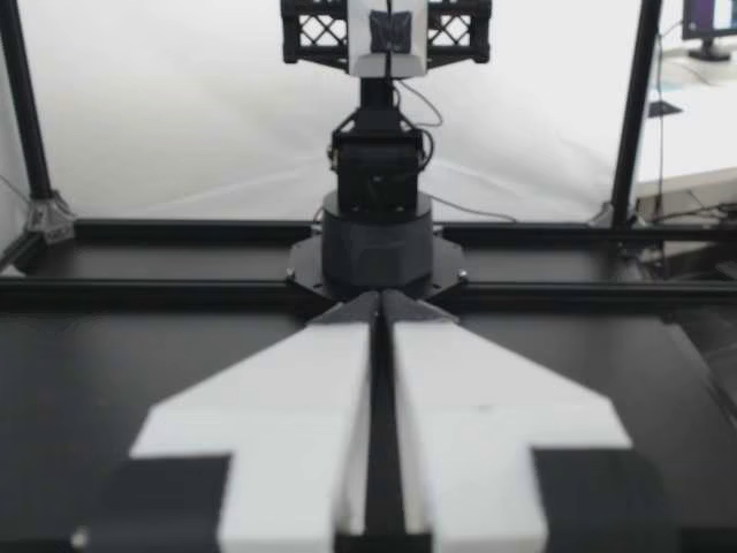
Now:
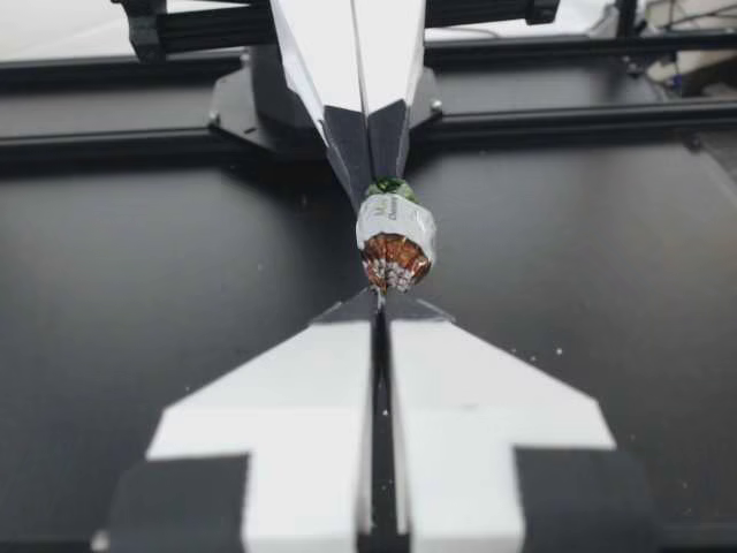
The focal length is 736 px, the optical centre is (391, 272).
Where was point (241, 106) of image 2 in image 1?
[311, 265]
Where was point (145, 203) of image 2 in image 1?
[234, 336]
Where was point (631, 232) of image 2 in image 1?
[613, 382]
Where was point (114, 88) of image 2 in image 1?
[208, 244]
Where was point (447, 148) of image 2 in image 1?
[471, 308]
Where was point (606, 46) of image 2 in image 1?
[603, 234]
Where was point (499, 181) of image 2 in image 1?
[511, 337]
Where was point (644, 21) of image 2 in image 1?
[634, 216]
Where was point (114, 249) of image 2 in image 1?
[211, 370]
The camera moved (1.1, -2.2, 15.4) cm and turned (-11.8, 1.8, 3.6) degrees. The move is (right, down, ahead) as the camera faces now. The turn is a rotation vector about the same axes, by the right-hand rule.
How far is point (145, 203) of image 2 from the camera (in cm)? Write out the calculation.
Match in image 1: (234, 336)
Lens distortion: small
Without the rotation = (234, 336) rotated by (11.8, -1.8, -3.6) degrees = (209, 194)
Parallax in x = 209 - 145 = 64 px
Pixels from centre = 209 - 391 = -182 px
Depth = (focal length * move right - pixels from centre * move ahead) / parallax = (736 * 1.1 - (-182) * 15.4) / 64 = (809.6 - (-2802.8)) / 64 = 3612.4 / 64 = 56.4 cm
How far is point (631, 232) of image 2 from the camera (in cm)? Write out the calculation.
Match in image 1: (613, 382)
Lens distortion: small
Without the rotation = (613, 382) rotated by (11.8, -1.8, -3.6) degrees = (588, 216)
Parallax in x = 588 - 631 = -43 px
Pixels from centre = 588 - 391 = 197 px
Depth = (focal length * move right - pixels from centre * move ahead) / parallax = (736 * 1.1 - 197 * 15.4) / (-43) = (809.6 - 3033.8) / (-43) = -2224.2 / (-43) = 51.7 cm
